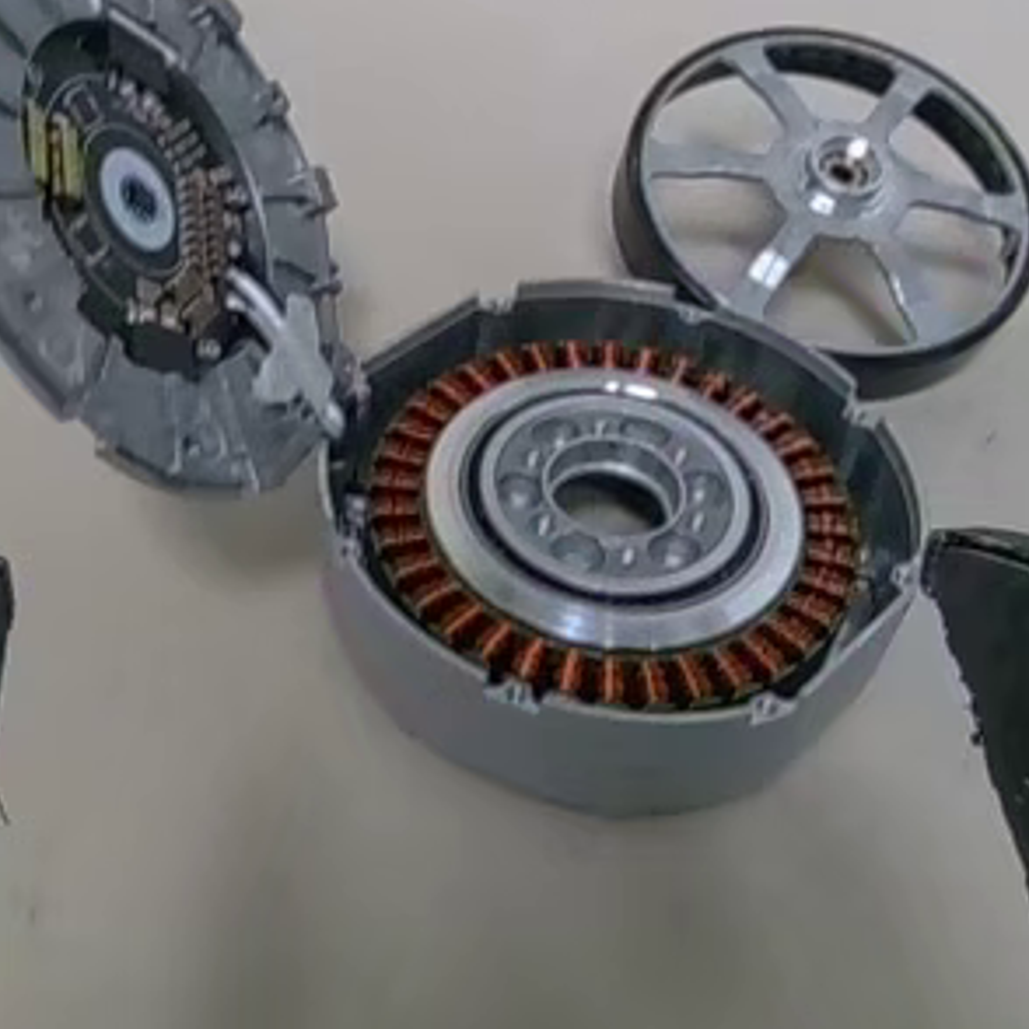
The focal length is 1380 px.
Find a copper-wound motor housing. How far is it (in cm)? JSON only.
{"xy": [645, 670], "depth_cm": 19.1}
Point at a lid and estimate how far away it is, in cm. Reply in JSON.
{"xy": [131, 215], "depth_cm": 19.5}
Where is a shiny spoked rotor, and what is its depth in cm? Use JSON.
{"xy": [841, 180], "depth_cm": 26.2}
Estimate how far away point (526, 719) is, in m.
0.185
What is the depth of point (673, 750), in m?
0.185
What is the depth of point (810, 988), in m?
0.181
